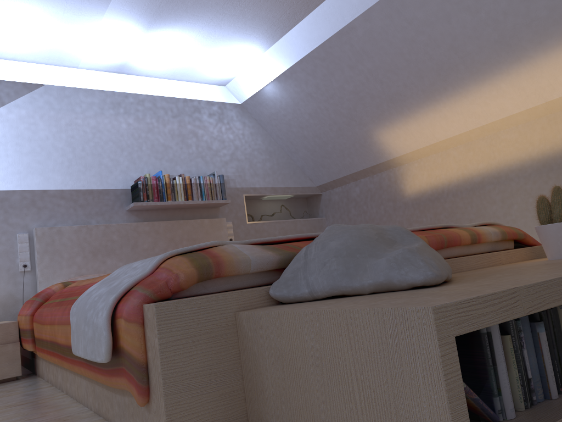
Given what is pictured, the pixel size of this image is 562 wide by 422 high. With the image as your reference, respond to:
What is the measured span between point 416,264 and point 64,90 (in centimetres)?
380

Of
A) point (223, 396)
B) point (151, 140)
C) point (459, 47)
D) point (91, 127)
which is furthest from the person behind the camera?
point (151, 140)

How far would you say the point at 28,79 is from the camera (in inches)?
157

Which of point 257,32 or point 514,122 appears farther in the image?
point 257,32

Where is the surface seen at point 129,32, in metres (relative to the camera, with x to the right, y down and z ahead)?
(-1.17, -1.38, 3.75)

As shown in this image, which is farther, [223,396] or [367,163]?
[367,163]

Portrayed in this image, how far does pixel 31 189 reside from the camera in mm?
3843

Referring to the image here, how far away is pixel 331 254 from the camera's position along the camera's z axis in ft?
4.40

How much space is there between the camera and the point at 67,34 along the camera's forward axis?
12.0ft

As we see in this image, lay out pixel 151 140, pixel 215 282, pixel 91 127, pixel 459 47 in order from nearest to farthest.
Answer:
1. pixel 215 282
2. pixel 459 47
3. pixel 91 127
4. pixel 151 140

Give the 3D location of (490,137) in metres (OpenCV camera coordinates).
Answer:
(1.63, -0.57, 3.78)

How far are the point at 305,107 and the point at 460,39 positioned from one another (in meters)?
1.64

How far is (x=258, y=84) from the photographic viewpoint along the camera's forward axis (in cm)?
475

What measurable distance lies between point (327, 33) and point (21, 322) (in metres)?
2.98

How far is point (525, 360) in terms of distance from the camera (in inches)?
39.4

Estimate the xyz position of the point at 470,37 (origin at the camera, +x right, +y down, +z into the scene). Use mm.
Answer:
(1284, -1179, 3304)

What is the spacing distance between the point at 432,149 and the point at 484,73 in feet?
2.89

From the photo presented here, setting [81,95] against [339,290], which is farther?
[81,95]

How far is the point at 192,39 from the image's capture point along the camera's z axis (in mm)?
3999

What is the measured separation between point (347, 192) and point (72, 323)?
12.6ft

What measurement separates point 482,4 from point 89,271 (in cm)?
342

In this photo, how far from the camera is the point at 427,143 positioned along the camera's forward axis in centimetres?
417

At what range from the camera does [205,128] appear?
4.82 meters
